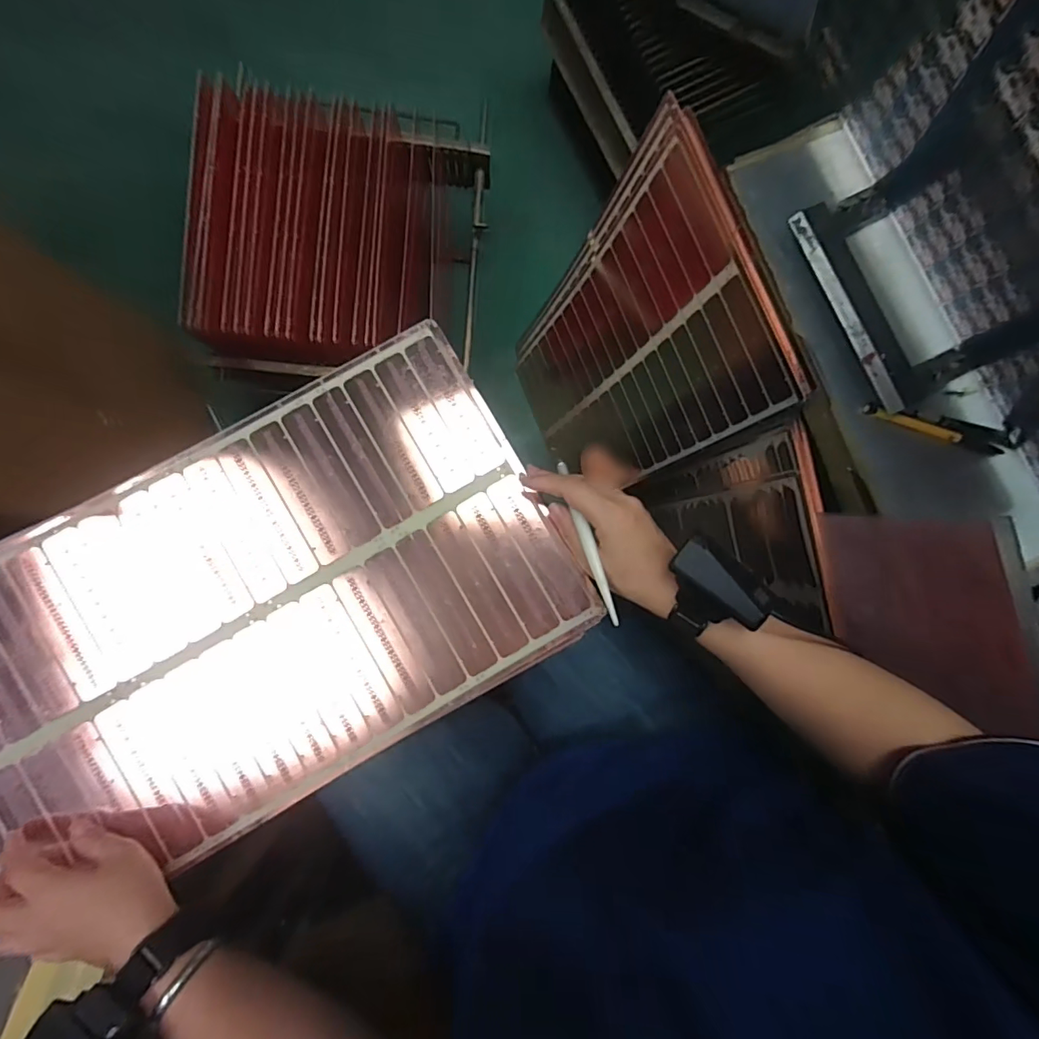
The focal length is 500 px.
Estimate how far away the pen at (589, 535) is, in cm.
38.8
